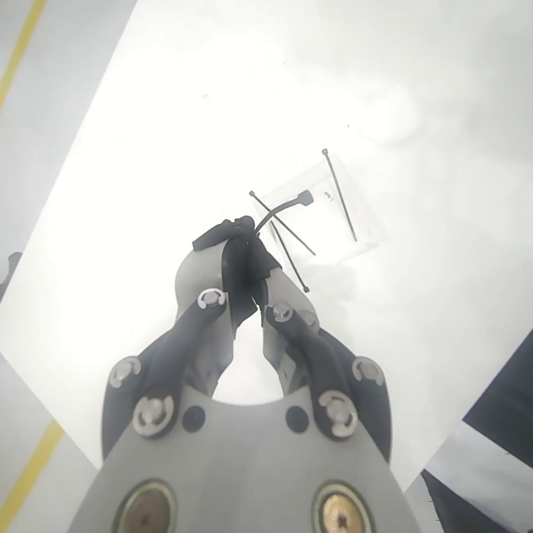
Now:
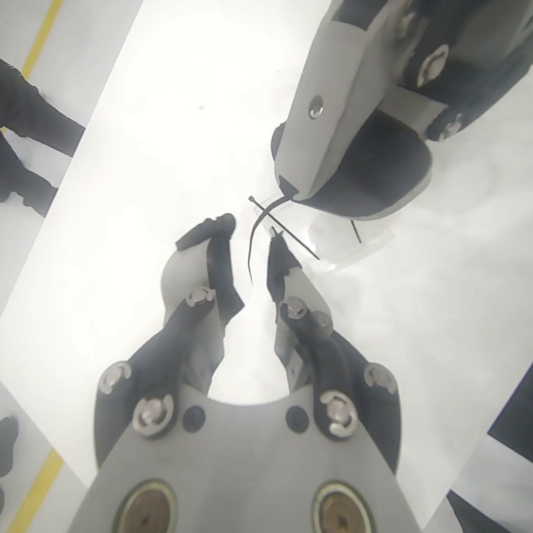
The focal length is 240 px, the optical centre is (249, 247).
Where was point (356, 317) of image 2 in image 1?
[348, 310]
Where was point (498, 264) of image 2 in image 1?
[486, 266]
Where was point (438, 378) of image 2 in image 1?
[421, 369]
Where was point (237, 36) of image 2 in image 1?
[245, 23]
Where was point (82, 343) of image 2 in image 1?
[84, 324]
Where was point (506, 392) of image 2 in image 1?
[483, 385]
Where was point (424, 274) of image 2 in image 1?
[415, 272]
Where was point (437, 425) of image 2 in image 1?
[416, 412]
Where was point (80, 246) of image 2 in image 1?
[82, 230]
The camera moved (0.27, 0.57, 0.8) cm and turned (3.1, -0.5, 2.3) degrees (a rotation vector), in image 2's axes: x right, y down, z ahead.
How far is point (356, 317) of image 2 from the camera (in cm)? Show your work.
Same point in image 1: (348, 310)
Lens distortion: small
Corrected for the turn = (348, 310) rotated by (-3.1, 0.5, -2.3) degrees = (355, 320)
Shift in y = 320 - 317 = 3 px, too small to triangulate
Depth: about 24.5 cm
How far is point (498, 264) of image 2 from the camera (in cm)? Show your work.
Same point in image 1: (486, 266)
Lens distortion: small
Corrected for the turn = (486, 266) rotated by (-3.1, 0.5, -2.3) degrees = (492, 270)
Shift in x = 492 - 498 = -6 px, too small to triangulate
Depth: about 21.2 cm
